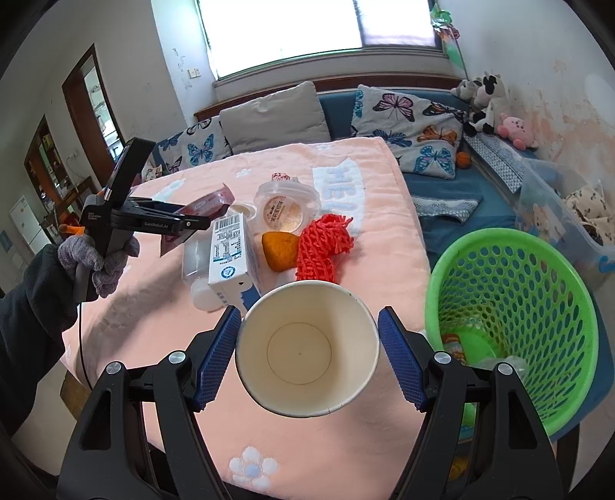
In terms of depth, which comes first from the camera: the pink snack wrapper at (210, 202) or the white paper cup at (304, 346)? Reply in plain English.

The pink snack wrapper at (210, 202) and the white paper cup at (304, 346) differ in depth, and the closer of them is the white paper cup.

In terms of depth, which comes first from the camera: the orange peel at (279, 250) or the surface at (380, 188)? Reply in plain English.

The orange peel at (279, 250) and the surface at (380, 188) differ in depth, and the closer of them is the orange peel at (279, 250).

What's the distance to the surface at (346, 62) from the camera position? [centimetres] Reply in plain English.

The surface at (346, 62) is at a depth of 146.0 cm.

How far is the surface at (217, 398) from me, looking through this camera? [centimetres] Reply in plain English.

From the viewpoint of this photo, the surface at (217, 398) is 18.0 cm away.

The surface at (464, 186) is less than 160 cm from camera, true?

yes

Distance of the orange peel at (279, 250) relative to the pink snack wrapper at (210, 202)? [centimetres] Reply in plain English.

Between the pink snack wrapper at (210, 202) and the orange peel at (279, 250), the distance is 12.2 cm.

